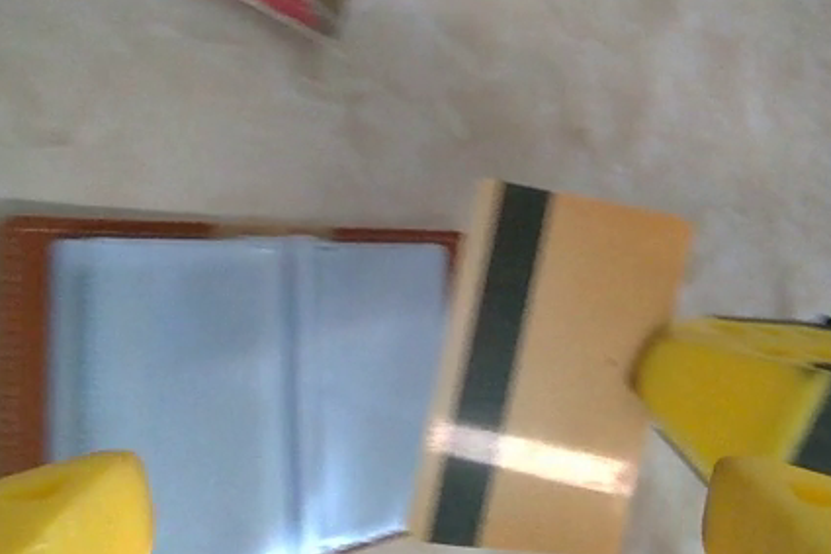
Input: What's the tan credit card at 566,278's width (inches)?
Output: 1.9 in
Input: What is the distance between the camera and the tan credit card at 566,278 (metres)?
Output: 0.177 m
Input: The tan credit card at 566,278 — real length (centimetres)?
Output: 8.3 cm
